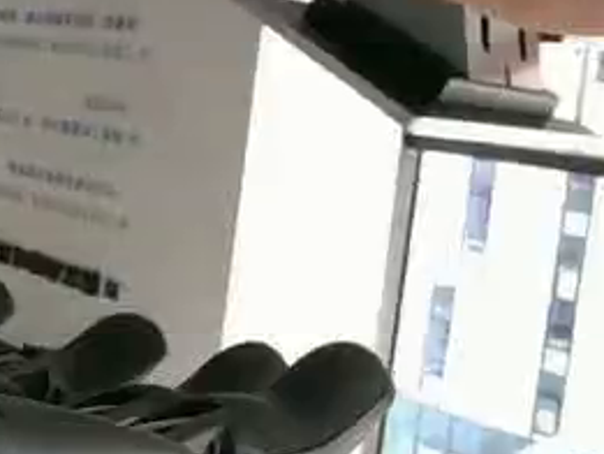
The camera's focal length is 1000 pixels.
Input: What distance is the spot at (x=260, y=209) from the camera at (meters)?
Output: 3.25
Input: Between the spot at (x=45, y=151) and the spot at (x=3, y=149), how far is it (meters)?
Output: 0.23
Input: What's the camera depth reading for the spot at (x=45, y=151) (meters)?
Output: 3.67
Input: What's the z-distance of the spot at (x=82, y=186) from the camera (meters)?
Output: 3.58
Input: What's the range from the camera to the spot at (x=463, y=195) (meters)?
Output: 3.88
Input: what depth is the spot at (x=586, y=415) at
(in meters)
Output: 3.72
Input: Estimate the true distance between the spot at (x=82, y=186) and the spot at (x=463, y=195). (in meters)
Output: 1.41
Input: What is the depth value of the spot at (x=3, y=149) (meters)?
Output: 3.78
